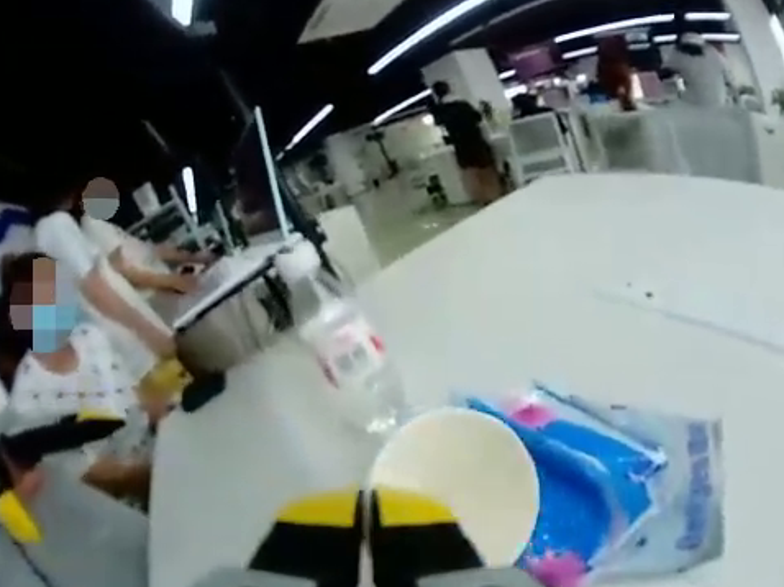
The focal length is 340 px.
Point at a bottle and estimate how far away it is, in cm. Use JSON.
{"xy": [343, 341], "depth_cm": 26.1}
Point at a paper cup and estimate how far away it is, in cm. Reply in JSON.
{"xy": [461, 456], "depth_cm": 11.7}
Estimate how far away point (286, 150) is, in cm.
481.5
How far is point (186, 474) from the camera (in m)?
0.377
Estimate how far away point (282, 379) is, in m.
0.487
